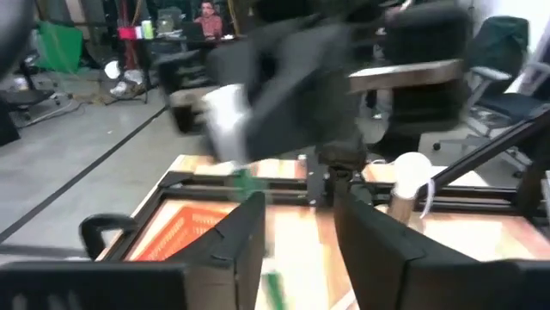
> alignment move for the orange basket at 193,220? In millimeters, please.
155 left, 210 down
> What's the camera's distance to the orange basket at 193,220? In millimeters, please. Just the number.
481
